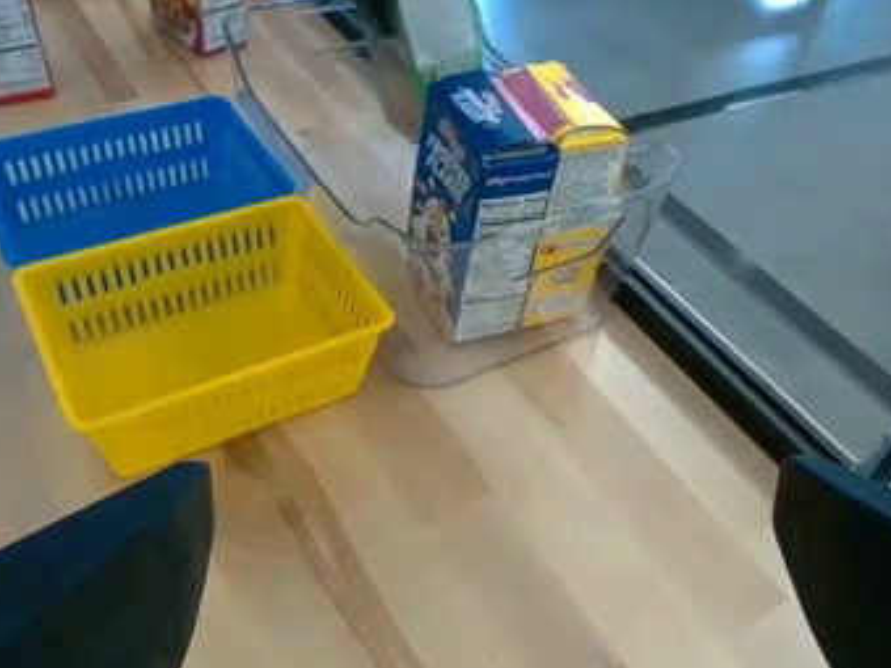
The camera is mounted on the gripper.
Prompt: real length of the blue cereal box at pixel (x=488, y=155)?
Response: 5.2in

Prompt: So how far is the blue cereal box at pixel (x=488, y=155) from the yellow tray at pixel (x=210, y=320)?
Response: 7.2in

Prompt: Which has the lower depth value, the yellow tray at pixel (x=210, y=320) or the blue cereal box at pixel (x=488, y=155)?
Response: the blue cereal box

